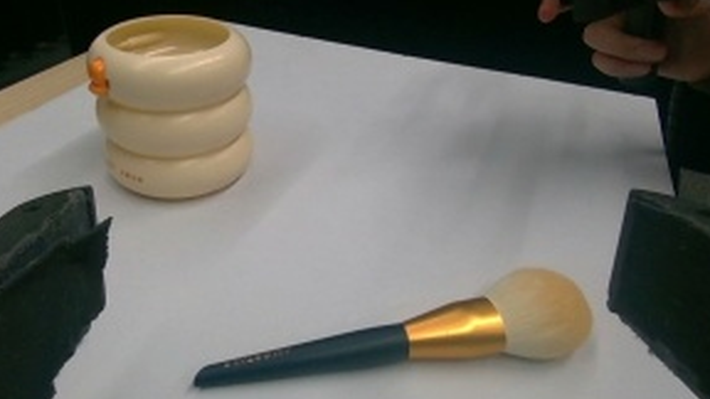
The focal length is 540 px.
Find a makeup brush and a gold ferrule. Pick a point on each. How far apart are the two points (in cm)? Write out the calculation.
Makeup brush: pixel (528, 321), depth ~ 24.9 cm
Gold ferrule: pixel (459, 331), depth ~ 25.1 cm
Gap across the image ~ 3.2 cm
Depth gap = 25.1 - 24.9 = 0.2 cm
Total distance = sqrt(gap across the image**2 + depth gap**2) = sqrt(3.2**2 + 0.2**2) = 3.2 cm
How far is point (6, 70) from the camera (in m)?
1.99
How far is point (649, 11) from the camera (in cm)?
34.1
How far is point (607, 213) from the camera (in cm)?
36.7
